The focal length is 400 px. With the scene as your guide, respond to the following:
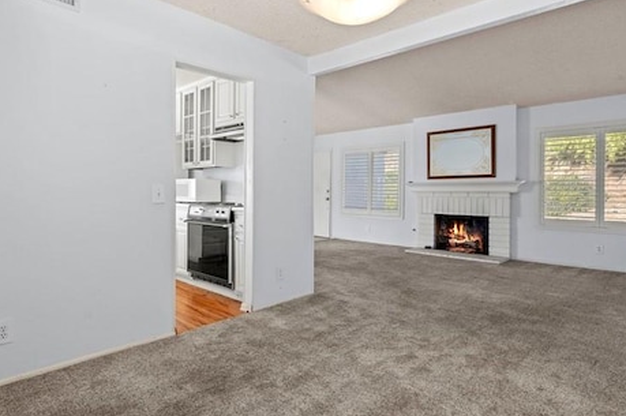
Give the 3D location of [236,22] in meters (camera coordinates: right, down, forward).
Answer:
(-0.62, -1.49, 3.11)

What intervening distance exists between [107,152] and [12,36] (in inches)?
31.3

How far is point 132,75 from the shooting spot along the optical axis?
2.57m

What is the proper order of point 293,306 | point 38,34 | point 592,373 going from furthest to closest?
1. point 293,306
2. point 592,373
3. point 38,34

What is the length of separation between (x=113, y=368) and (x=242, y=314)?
1.25 m

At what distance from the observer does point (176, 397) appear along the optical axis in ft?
6.68

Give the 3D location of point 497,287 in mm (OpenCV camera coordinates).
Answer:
(2031, 878, 4656)

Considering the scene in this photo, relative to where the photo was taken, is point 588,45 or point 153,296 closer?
point 153,296

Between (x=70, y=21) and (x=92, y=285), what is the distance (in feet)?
5.40

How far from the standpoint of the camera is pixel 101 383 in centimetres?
213

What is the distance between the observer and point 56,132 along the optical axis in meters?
2.24

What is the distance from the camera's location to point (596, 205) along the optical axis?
18.9 feet

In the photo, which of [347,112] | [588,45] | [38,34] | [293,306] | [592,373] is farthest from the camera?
[347,112]

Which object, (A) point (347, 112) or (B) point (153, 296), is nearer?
(B) point (153, 296)

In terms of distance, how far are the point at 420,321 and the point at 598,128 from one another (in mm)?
4301

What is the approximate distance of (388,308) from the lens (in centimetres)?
370

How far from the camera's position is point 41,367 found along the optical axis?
2.22m

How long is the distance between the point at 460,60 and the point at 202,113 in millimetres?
3288

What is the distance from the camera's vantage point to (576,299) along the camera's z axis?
13.8ft

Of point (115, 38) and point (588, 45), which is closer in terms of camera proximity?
point (115, 38)

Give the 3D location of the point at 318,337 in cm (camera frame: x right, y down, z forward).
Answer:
(3, 94, 294)

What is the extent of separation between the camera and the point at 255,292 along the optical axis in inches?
138

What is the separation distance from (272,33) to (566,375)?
3.19 meters
